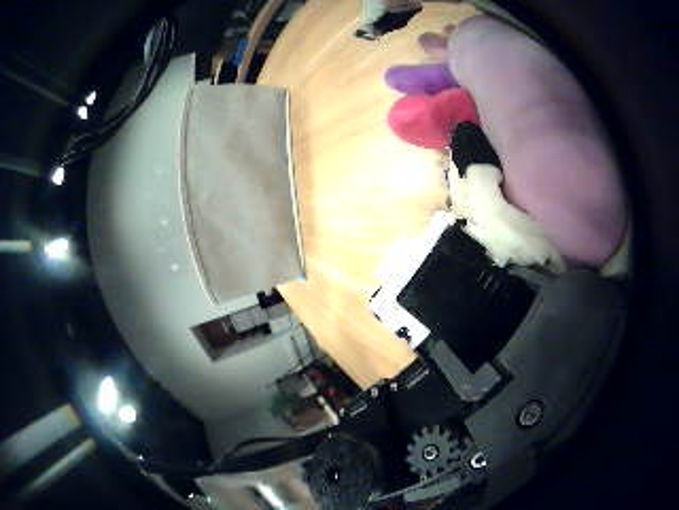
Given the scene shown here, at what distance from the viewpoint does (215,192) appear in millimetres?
165

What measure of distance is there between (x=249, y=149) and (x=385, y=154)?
0.184 m

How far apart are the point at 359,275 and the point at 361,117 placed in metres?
0.140

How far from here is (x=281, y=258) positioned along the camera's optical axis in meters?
0.245

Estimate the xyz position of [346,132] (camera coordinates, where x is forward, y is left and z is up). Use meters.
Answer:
(0.120, -0.008, 0.103)

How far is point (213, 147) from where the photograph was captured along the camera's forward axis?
14.7cm

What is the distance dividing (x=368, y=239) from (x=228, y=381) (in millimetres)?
4312

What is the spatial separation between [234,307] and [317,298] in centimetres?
279.1

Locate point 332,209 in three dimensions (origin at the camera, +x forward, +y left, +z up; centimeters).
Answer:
(16.8, 0.6, 4.5)

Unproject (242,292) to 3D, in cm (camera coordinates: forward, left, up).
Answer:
(21.9, 14.5, -6.3)

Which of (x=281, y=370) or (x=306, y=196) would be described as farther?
(x=281, y=370)

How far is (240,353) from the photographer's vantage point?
2.514 metres

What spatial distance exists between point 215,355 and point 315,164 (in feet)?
13.003

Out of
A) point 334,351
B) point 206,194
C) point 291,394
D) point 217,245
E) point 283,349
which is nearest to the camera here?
point 206,194

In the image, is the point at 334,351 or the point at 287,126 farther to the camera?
the point at 334,351

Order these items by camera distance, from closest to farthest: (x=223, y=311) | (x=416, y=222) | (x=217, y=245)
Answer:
(x=416, y=222) < (x=217, y=245) < (x=223, y=311)

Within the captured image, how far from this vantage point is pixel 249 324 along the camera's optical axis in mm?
2533

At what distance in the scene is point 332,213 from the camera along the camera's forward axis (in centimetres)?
17.1

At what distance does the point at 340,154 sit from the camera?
0.440ft

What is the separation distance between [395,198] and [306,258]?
7.45 inches

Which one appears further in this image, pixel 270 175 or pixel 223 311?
pixel 223 311

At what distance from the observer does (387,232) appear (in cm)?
11.7

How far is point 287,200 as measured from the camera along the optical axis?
23.1 cm
